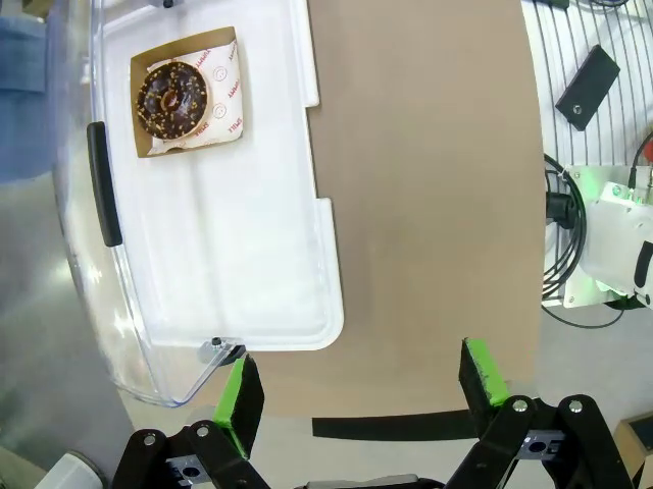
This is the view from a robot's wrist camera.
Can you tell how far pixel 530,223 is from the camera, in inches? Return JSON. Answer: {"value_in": 15.2}
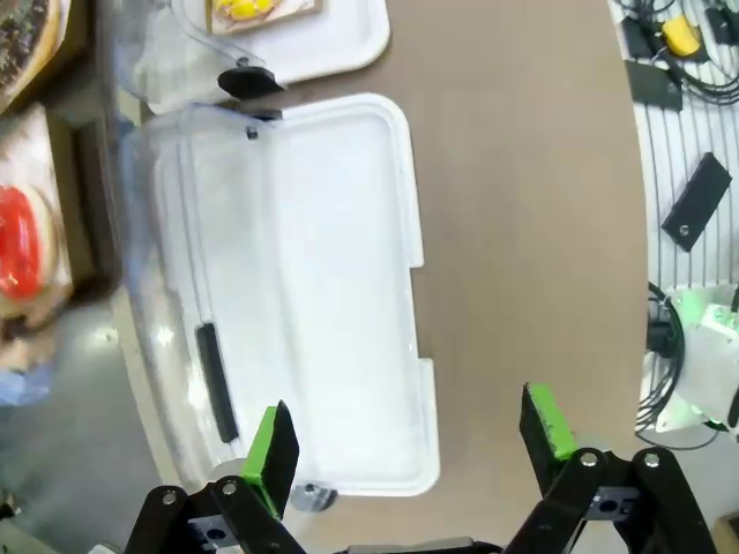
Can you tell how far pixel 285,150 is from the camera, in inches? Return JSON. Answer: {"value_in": 16.8}
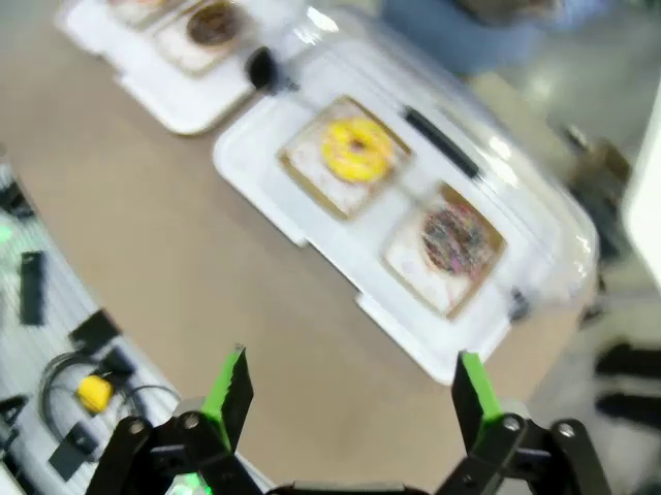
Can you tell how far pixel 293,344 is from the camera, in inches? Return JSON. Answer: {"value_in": 18.8}
